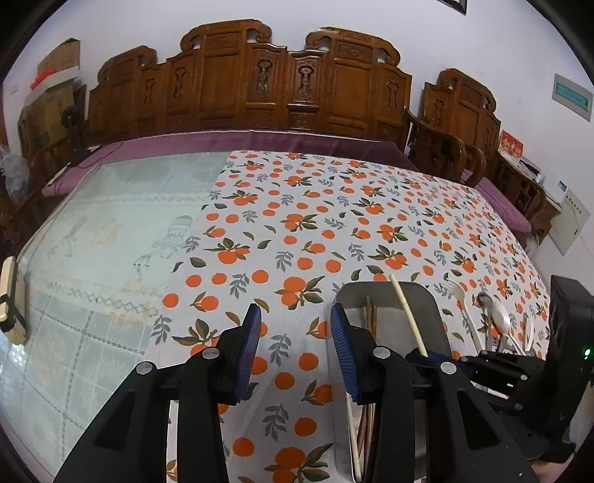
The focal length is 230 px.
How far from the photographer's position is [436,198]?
1.673 feet

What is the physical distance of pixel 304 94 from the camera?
0.990 meters

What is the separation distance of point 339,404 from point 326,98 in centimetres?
126.7

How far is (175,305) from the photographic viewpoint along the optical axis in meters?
0.250

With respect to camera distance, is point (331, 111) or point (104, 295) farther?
point (331, 111)

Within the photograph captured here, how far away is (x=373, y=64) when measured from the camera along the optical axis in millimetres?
873

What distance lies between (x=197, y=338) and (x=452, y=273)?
39.9 centimetres

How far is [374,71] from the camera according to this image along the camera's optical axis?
0.898 m

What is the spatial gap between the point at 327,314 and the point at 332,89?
1.183m

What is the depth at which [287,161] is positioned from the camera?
54.0 centimetres

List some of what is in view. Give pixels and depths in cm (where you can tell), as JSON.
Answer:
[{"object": "carved wooden bench", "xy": [259, 81], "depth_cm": 94.5}, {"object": "glass-topped table", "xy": [92, 242]}, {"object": "tray", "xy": [423, 293], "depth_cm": 23.4}]

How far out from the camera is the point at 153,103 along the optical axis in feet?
3.074

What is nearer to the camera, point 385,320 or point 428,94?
point 385,320

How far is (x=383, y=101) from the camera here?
3.263ft

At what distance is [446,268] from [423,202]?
21.4cm

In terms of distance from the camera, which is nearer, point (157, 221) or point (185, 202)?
point (157, 221)

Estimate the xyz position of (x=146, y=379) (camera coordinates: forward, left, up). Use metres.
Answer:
(0.059, 0.054, -0.045)

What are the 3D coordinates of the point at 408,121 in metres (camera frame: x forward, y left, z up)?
(0.994, -0.618, 0.722)
